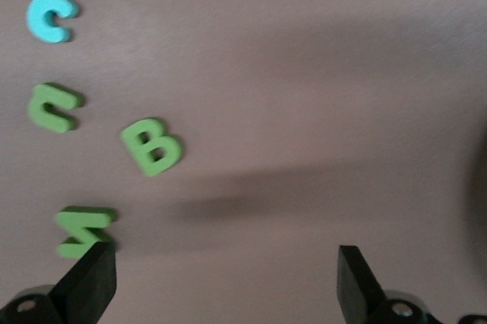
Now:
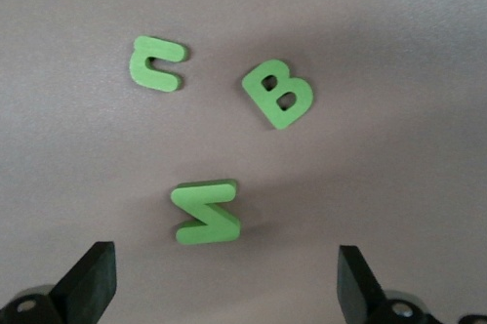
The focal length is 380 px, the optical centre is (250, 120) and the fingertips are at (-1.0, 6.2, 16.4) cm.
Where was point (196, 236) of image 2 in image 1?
[75, 251]
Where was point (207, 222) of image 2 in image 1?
[84, 241]
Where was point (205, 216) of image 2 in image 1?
[82, 236]
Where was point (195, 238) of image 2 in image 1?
[72, 254]
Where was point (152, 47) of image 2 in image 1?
[49, 94]
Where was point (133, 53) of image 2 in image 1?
[32, 98]
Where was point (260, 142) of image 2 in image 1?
[133, 184]
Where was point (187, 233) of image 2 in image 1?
[67, 248]
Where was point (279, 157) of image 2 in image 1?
[148, 198]
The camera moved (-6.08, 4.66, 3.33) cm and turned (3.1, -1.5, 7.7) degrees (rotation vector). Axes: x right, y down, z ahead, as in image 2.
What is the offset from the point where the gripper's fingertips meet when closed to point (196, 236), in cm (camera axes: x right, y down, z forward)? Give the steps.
Same point in image 1: (75, 251)
Lens distortion: small
Corrected for the turn = (75, 251) rotated by (-3.1, 1.5, -7.7) degrees = (104, 295)
Shift in x = 104 - 196 = -92 px
Pixels from centre = 104 - 250 = -146 px
Depth = (focal length * move right - pixels from centre * move ahead) / shift = (380 * (-6.08) - (-146) * 3.33) / (-92) = (-2310.4 - (-486.18)) / (-92) = -1824.22 / (-92) = 19.8 cm
Right of the camera = (x - centre x) * depth / focal length = (196 - 250) * 19.8 / 380 = -2.8 cm
Down from the camera = (y - centre y) * depth / focal length = (236 - 120) * 19.8 / 380 = 6.0 cm
Offset = (right, down, depth) - fingertips = (-2.8, 6.0, 19.8) - (-1.0, 6.2, 16.4) = (-1.8, -0.2, 3.4) cm
Between the fingers? no
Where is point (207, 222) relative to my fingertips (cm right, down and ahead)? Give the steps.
Same point in image 1: (84, 241)
Lens distortion: small
Corrected for the turn = (84, 241) rotated by (-3.1, 1.5, -7.7) degrees = (112, 283)
Shift in x = 112 - 207 = -95 px
Pixels from centre = 112 - 250 = -138 px
Depth = (focal length * move right - pixels from centre * move ahead) / shift = (380 * (-6.08) - (-138) * 3.33) / (-95) = (-2310.4 - (-459.54)) / (-95) = -1850.86 / (-95) = 19.5 cm
Right of the camera = (x - centre x) * depth / focal length = (207 - 250) * 19.5 / 380 = -2.2 cm
Down from the camera = (y - centre y) * depth / focal length = (222 - 120) * 19.5 / 380 = 5.2 cm
Offset = (right, down, depth) - fingertips = (-2.2, 5.2, 19.5) - (-1.0, 6.2, 16.4) = (-1.2, -1.0, 3.1) cm
Between the fingers? no
